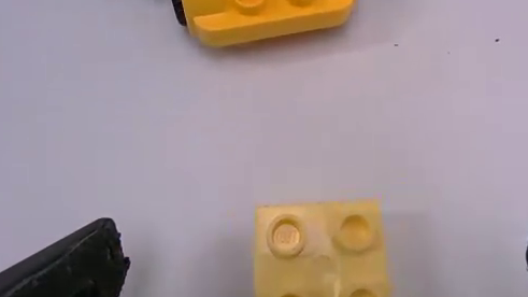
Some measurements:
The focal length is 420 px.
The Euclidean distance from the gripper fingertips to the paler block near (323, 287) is 12 millimetres.
